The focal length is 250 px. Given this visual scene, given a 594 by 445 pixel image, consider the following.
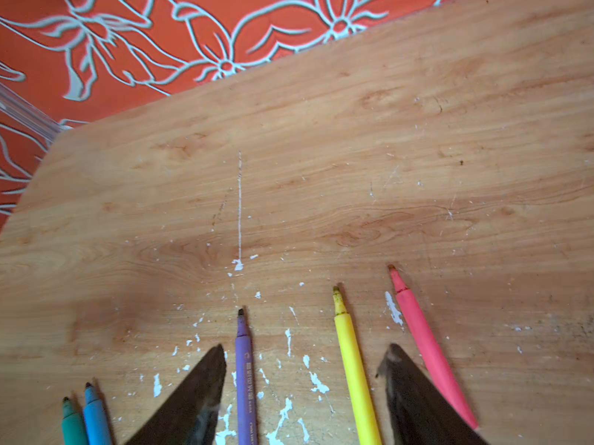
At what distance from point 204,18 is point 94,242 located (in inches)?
15.71

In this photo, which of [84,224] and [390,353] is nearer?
[390,353]

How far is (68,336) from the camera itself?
13.49 inches

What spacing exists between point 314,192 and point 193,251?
0.566ft

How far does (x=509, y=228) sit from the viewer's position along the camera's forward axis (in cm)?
21.7

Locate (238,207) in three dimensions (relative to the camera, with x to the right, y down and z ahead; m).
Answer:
(-0.077, -0.019, 0.335)

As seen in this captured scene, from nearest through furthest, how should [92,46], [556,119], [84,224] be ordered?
[556,119] → [84,224] → [92,46]

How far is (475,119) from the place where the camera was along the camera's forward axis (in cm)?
27.0

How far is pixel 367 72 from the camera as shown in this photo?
360 mm

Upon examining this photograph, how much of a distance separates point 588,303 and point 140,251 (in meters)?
0.477

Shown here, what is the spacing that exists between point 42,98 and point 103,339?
0.588 metres

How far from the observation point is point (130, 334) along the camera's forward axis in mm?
310

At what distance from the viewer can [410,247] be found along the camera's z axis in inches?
9.44

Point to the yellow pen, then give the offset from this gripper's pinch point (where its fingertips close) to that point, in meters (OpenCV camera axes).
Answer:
(354, 377), offset (0.045, 0.069, 0.107)

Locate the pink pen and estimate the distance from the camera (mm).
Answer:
(427, 347), 193 mm

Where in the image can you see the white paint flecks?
[317, 381]

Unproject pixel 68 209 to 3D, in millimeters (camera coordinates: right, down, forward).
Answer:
(-421, -24, 474)

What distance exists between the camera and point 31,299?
40.1cm

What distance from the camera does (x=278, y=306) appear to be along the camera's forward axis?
26.1 cm

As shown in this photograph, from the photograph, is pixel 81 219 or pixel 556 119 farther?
pixel 81 219

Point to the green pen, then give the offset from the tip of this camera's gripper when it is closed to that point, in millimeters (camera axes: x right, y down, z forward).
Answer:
[70, 424], offset (-240, 151, 180)
